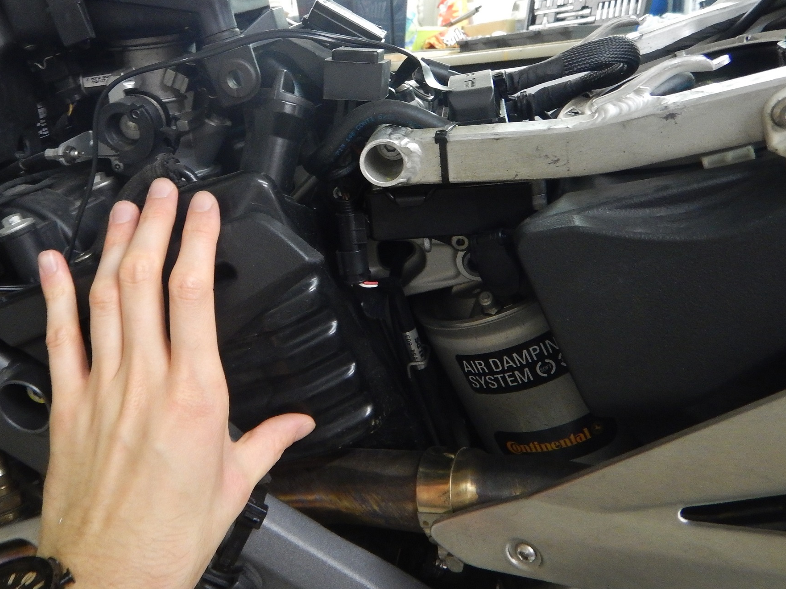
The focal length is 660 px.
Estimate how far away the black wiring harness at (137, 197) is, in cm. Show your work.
Endpoints: (89, 250), (191, 169)
Real size: about 8.5 cm
Size in the image = sqrt((191 - 89)^2 + (250 - 169)^2) = 130 px
Depth = focal length * real size / size in the image = 660 * 8.5 / 130 = 43.2 cm
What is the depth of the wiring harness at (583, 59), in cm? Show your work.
Endpoints: (505, 101), (639, 50)
Real size: about 9.8 cm
Size in the image = sqrt((639 - 505)^2 + (101 - 50)^2) = 143 px
Depth = focal length * real size / size in the image = 660 * 9.8 / 143 = 45.2 cm
